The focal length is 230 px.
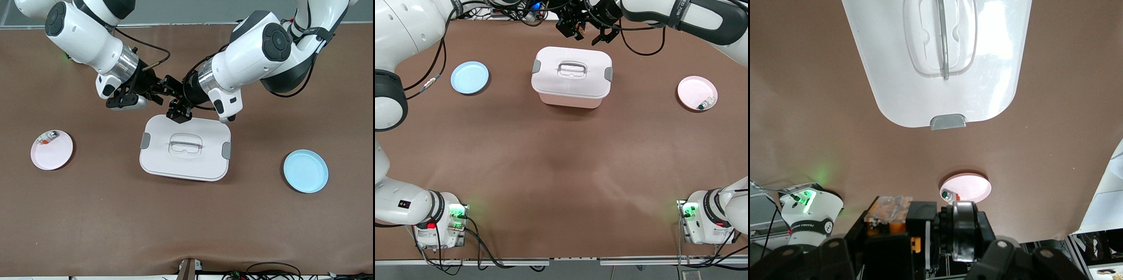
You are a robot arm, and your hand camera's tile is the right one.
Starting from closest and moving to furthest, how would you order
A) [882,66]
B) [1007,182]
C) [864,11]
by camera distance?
[864,11] → [882,66] → [1007,182]

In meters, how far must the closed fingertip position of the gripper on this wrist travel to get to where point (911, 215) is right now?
0.04

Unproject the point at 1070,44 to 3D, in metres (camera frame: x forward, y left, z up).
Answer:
(0.479, -0.283, 0.209)

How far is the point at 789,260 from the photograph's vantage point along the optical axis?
0.320 ft

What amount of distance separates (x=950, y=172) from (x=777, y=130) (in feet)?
1.71

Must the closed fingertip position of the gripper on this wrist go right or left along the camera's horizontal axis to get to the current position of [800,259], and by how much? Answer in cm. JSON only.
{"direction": "left", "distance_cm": 5.3}

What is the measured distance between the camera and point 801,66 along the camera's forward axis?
485 millimetres

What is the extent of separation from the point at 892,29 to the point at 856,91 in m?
0.27

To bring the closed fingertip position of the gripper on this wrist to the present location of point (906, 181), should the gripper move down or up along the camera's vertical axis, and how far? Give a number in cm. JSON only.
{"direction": "down", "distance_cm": 7.2}

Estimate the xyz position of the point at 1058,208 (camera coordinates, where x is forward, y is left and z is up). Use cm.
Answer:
(98.4, -52.5, -29.0)

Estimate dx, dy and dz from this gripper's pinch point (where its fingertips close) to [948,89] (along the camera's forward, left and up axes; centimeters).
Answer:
(20.2, -2.8, 14.8)

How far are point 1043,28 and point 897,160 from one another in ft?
1.68

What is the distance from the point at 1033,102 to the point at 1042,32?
0.18 meters

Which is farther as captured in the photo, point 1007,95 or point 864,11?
point 1007,95

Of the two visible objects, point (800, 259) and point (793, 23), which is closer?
point (800, 259)

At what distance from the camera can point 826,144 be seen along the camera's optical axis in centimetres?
64.9

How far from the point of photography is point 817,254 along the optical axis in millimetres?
109

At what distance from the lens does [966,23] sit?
30.0 centimetres

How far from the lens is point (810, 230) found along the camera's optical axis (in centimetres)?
71.6

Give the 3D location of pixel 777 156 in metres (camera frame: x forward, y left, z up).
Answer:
(0.676, 0.486, -0.043)

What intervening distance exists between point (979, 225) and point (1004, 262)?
0.04m

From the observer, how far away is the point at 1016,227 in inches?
43.16

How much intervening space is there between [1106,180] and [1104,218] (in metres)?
0.35

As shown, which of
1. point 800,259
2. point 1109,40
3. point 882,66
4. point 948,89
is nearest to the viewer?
point 800,259

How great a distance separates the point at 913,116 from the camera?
0.40 metres

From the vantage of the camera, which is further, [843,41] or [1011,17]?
[843,41]

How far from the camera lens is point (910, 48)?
32.0 centimetres
